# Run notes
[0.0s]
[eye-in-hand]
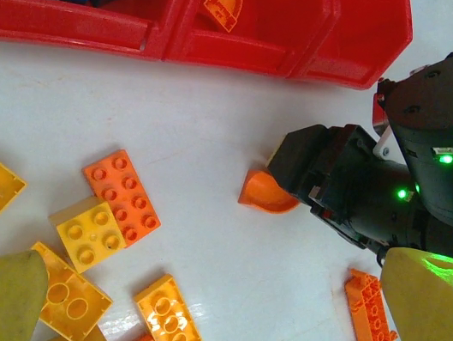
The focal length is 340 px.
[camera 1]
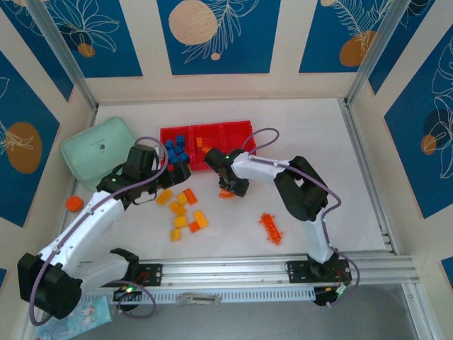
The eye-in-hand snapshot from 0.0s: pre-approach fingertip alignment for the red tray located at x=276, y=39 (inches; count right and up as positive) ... 2.2, 1.0
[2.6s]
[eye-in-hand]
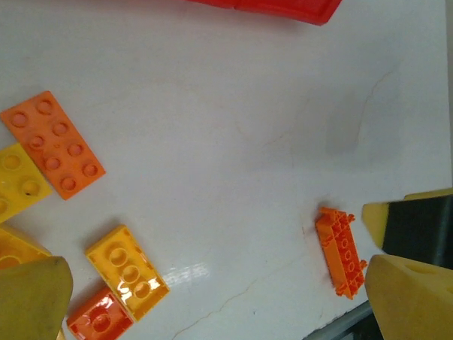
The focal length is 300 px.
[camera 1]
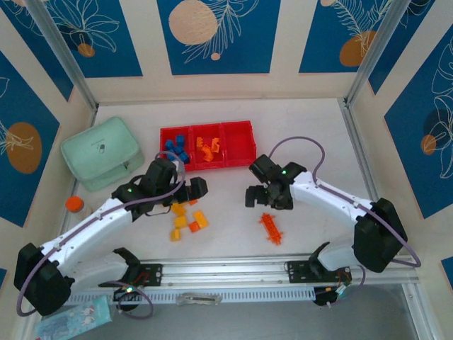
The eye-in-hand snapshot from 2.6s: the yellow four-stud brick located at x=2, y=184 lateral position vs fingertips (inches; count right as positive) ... -4.2
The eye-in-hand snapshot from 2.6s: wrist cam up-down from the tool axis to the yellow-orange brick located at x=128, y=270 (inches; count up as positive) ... -3.4
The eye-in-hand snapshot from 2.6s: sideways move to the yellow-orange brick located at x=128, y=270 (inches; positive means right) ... -2.4
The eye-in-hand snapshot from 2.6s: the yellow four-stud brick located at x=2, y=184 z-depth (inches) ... 5.7
